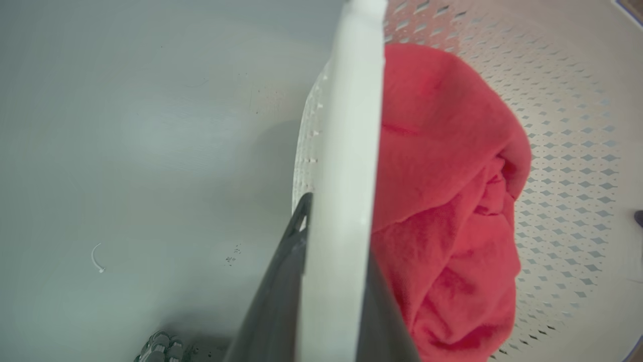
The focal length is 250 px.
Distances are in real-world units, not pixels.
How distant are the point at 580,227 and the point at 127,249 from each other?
0.536 m

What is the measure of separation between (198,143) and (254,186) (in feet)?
0.329

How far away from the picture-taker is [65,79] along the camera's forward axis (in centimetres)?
26.3

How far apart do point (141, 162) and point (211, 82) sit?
0.145 meters

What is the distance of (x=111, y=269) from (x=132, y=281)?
0.034 metres

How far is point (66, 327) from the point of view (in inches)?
13.36

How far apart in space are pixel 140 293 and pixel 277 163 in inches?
11.44

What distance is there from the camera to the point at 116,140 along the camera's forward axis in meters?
0.310

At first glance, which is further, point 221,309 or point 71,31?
point 221,309

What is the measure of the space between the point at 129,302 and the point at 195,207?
7.14 inches

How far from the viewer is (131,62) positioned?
0.948 feet

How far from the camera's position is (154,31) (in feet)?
0.959

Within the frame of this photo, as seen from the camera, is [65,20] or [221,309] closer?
[65,20]

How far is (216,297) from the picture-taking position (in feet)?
1.314

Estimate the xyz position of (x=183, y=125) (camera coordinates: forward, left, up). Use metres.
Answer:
(0.334, 0.193, 0.092)

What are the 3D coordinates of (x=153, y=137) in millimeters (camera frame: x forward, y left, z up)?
(325, 229, 74)

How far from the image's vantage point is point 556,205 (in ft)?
0.730

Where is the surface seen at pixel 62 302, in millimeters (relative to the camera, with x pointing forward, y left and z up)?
(331, 381, -163)

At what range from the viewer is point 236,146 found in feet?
1.192

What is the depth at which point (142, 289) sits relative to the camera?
363mm

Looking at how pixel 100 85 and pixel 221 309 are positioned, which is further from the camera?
pixel 221 309
